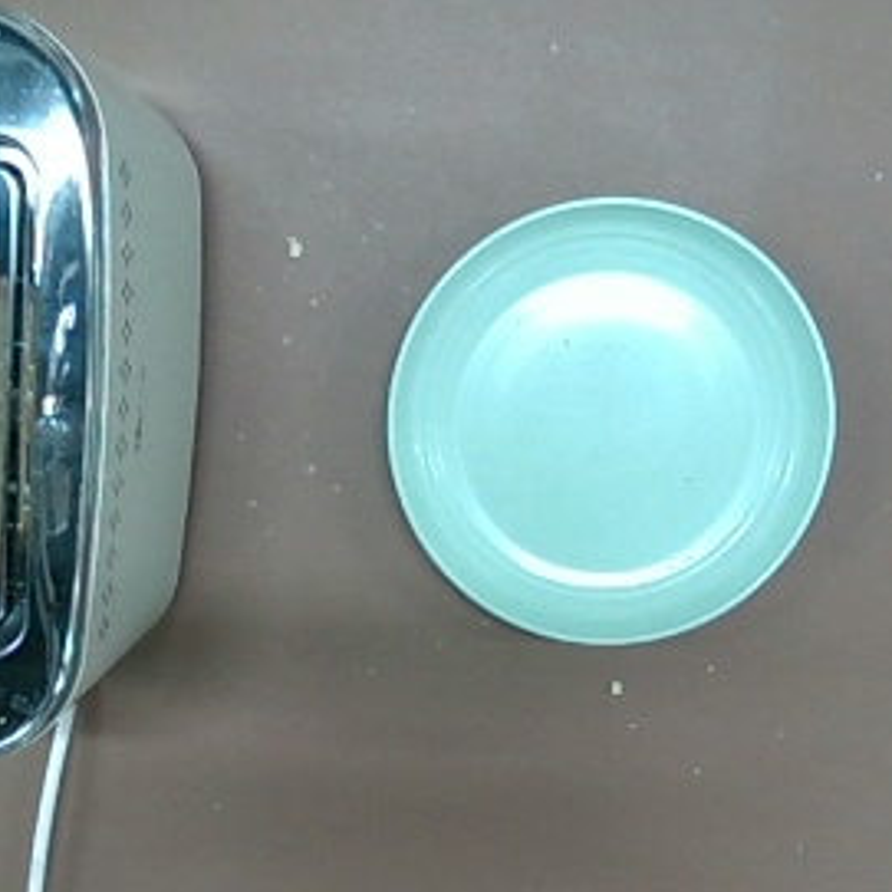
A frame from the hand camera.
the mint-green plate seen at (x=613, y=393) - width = 7.8 in
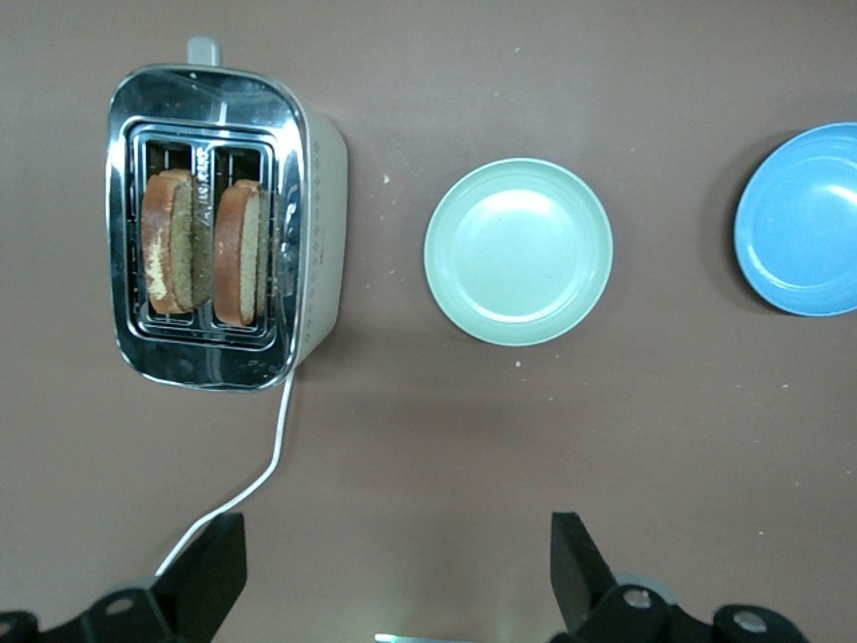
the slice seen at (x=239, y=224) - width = 1.3 in
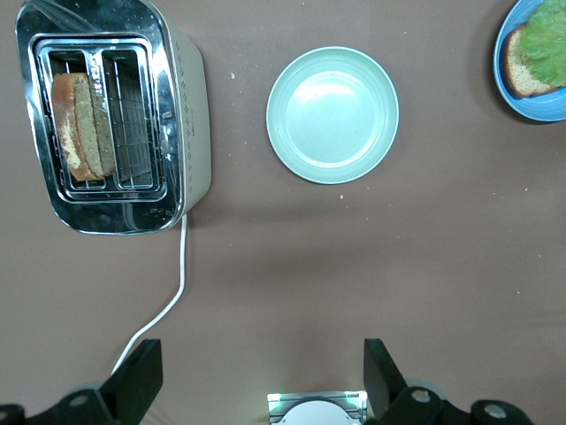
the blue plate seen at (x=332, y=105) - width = 7.8 in
